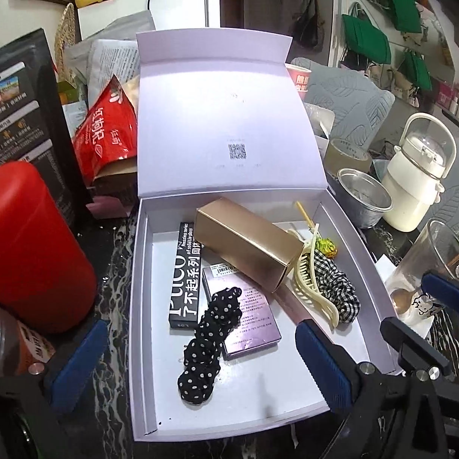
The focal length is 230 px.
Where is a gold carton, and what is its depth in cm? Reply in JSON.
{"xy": [246, 243], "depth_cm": 19.2}
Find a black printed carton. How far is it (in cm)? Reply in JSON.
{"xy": [185, 276], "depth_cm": 21.3}
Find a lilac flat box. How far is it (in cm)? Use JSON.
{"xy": [253, 321], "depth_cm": 18.7}
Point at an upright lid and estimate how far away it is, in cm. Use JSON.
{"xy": [223, 111], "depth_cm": 23.8}
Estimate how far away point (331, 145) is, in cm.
33.9
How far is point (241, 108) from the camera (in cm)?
23.9
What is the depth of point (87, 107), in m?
0.367
